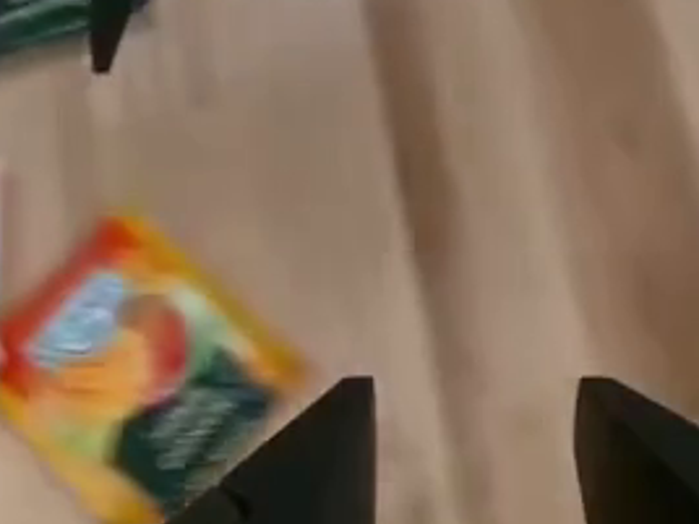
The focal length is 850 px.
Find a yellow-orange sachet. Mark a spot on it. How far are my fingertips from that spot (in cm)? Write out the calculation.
Where the fingertips would meet: at (490, 411), depth ~ 10.9 cm
Yellow-orange sachet: at (134, 381), depth ~ 23.5 cm
Forward = object depth - fingertip depth = 23.5 - 10.9 = 12.6 cm
Right of the fingertips ~ -8.7 cm
Down from the fingertips ~ 1.3 cm
Straight-line distance = sqrt(forward**2 + right**2 + down**2) = sqrt(12.6**2 + (-8.7)**2 + 1.3**2) = 15.4 cm
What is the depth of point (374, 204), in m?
0.25
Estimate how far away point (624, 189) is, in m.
0.25
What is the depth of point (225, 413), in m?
0.23
